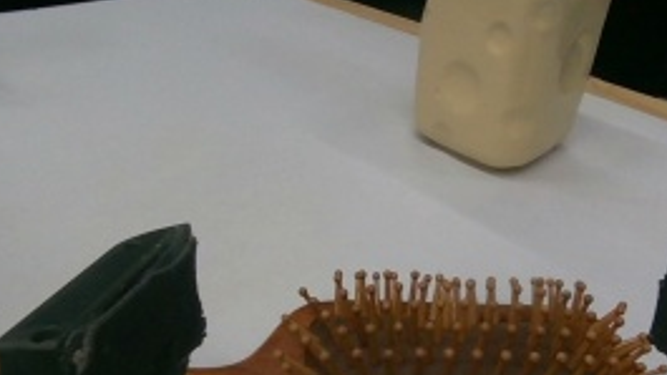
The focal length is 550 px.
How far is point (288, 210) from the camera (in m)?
0.28
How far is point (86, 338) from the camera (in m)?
0.07
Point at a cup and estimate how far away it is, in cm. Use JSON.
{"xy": [512, 51], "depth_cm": 27.7}
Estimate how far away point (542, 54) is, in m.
0.28
